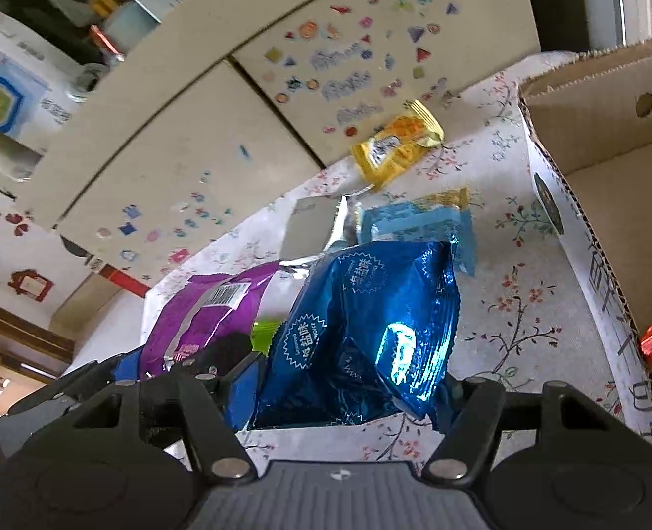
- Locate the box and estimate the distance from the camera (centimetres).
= (648, 195), 15.8 centimetres
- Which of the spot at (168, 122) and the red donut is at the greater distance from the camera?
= No red donut in this image.
